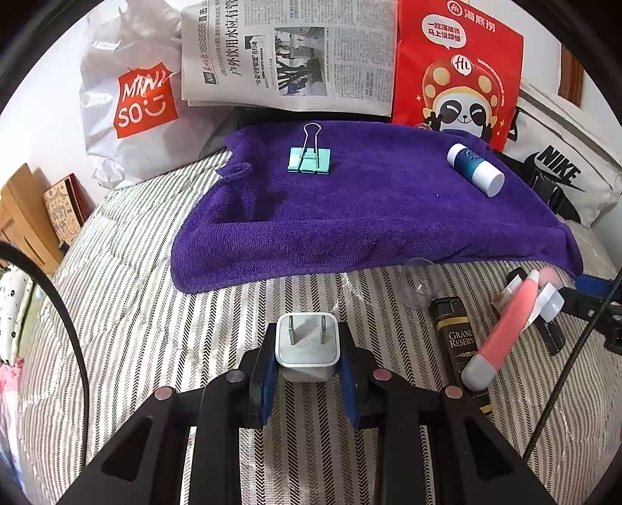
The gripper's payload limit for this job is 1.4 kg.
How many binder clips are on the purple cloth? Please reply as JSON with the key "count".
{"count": 1}
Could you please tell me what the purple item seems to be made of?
Soft terry cloth fabric
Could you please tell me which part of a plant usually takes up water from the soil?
The roots usually take up water from the soil.
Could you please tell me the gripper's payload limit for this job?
The gripper's payload limit for this job is 1.4 kg.
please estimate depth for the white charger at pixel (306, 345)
roughly 9.4cm
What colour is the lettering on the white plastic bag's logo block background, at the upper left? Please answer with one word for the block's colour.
Red
